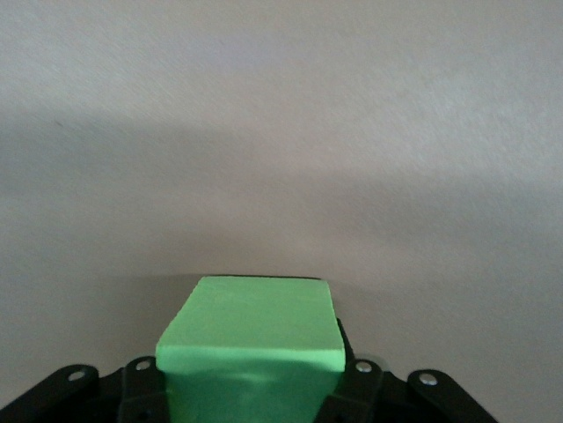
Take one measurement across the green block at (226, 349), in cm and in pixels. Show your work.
True span ≈ 5.8 cm
Edges: (157, 349), (343, 349)
Apparent span = 343 - 157 = 186 px
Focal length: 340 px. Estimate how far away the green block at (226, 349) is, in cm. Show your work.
Depth = focal length · true span / apparent span = 340 · 5.8 / 186 = 10.6 cm
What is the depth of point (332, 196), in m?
0.156
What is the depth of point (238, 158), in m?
0.152
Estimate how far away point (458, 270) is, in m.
0.165
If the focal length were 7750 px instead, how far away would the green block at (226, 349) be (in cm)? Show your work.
Depth = focal length · true span / apparent span = 7750 · 5.8 / 186 = 241.7 cm
